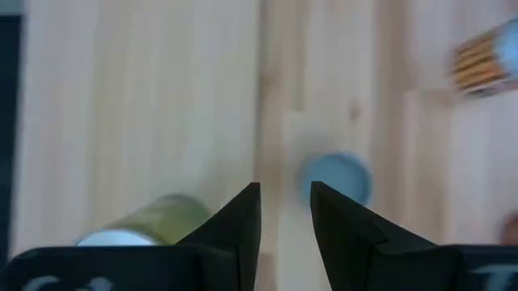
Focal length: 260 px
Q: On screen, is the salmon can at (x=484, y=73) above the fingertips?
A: yes
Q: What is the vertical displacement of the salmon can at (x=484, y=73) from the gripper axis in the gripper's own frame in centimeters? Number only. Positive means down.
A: -3.9
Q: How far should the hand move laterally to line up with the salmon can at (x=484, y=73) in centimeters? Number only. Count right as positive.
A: +19.7
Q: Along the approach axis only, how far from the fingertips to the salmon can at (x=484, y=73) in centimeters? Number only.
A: 15.6
